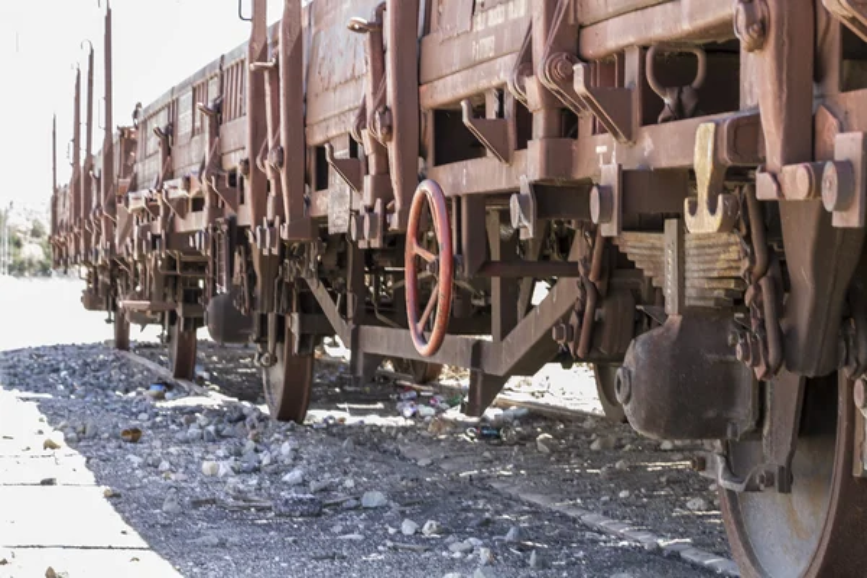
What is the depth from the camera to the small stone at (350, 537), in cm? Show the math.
Edge pixels: (336, 537), (364, 537)
Real span across the view ≈ 11.7 cm
Apparent span = 364 - 336 = 28 px
Focal length ≈ 2380 px
Distance from the camera = focal length * real span / apparent span = 2380 * 11.7 / 28 = 994.5 cm
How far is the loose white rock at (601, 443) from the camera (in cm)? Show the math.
Edge pixels: (590, 444), (617, 441)
Real span across the view ≈ 17.3 cm
Apparent span = sqrt((617 - 590)^2 + (444 - 441)^2) = 27 px
Distance from the camera = focal length * real span / apparent span = 2380 * 17.3 / 27 = 1525.0 cm
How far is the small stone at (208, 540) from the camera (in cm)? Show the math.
Edge pixels: (190, 540), (225, 540)
Real span across the view ≈ 14.6 cm
Apparent span = 225 - 190 = 35 px
Distance from the camera = focal length * real span / apparent span = 2380 * 14.6 / 35 = 992.8 cm
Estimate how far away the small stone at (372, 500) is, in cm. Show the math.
Edge pixels: (360, 500), (387, 498)
Real span across the view ≈ 12.9 cm
Apparent span = sqrt((387 - 360)^2 + (500 - 498)^2) = 27 px
Distance from the camera = focal length * real span / apparent span = 2380 * 12.9 / 27 = 1137.1 cm
